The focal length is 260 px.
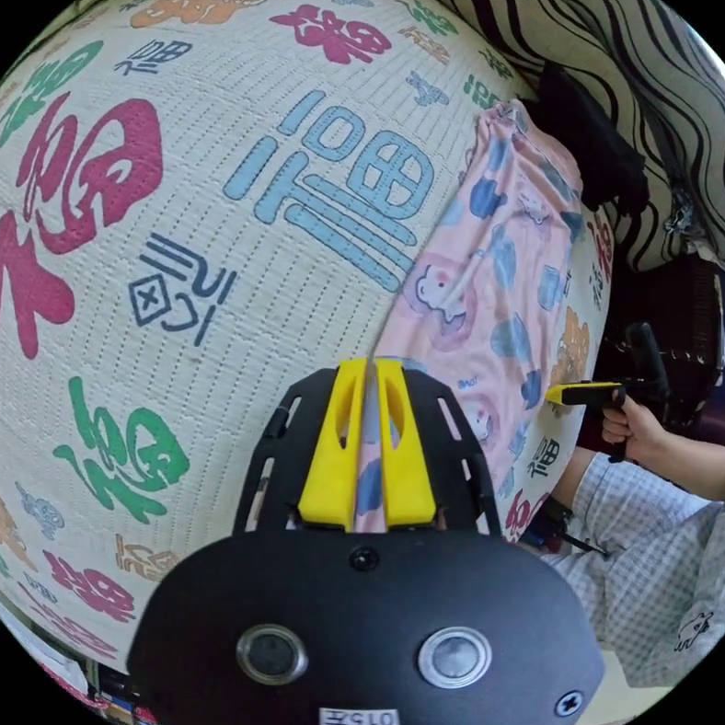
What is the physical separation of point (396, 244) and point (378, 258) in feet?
0.079

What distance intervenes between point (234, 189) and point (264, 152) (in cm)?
4.3

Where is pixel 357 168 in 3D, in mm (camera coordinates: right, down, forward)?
(-6, -176, 196)

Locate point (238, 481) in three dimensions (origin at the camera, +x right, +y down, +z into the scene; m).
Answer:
(-0.106, 0.102, 0.195)

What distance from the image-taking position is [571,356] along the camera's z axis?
1.381 feet

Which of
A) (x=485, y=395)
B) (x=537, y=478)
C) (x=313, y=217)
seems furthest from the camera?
(x=537, y=478)

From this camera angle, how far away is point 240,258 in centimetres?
17.3

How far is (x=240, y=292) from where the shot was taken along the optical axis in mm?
178

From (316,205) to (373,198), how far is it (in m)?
0.054

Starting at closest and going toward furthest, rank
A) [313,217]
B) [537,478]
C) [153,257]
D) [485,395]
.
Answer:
1. [153,257]
2. [313,217]
3. [485,395]
4. [537,478]

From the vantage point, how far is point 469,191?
0.249 metres

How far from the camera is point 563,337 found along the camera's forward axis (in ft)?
1.293

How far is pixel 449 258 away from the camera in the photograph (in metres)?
0.250

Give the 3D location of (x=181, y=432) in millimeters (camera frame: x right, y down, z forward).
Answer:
(-144, 57, 173)

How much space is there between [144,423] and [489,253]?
1.282ft

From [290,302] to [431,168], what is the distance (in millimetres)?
210

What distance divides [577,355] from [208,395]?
63.1 cm

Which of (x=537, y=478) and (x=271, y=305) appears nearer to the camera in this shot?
(x=271, y=305)

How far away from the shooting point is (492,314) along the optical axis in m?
0.290

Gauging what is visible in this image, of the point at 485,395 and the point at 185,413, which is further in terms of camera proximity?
the point at 485,395

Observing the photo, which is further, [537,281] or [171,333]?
[537,281]

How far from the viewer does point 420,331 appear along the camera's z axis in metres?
0.248

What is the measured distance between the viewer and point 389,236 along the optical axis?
219mm
